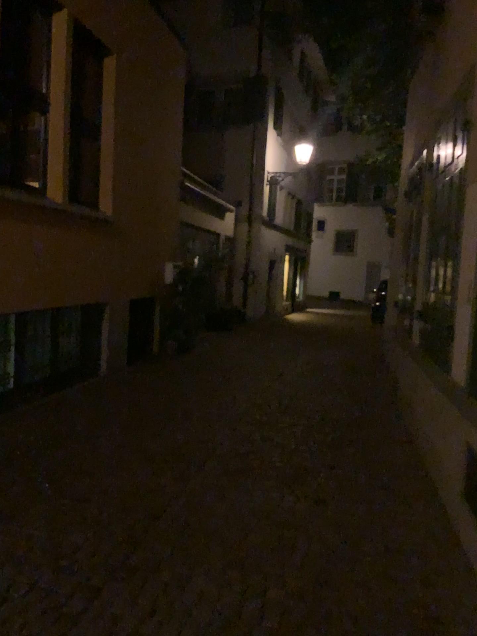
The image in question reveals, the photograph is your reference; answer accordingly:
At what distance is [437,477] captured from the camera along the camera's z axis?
3688mm

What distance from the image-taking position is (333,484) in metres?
3.96

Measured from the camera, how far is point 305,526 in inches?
130

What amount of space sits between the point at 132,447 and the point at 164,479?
672 millimetres

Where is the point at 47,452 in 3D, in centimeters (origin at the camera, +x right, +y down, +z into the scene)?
(-148, 110, 414)

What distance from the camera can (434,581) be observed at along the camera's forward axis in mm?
2744

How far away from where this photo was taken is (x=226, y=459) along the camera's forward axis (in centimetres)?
438

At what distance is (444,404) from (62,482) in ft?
9.14

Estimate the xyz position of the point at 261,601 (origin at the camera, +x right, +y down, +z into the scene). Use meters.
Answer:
(0.11, 1.40, 2.57)

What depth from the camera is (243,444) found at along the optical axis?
4.77 m

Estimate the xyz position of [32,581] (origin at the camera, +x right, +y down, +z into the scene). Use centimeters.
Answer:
(-100, 132, 261)

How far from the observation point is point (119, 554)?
115 inches

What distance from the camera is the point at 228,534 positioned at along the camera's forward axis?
3186mm

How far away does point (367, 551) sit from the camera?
3.02 metres
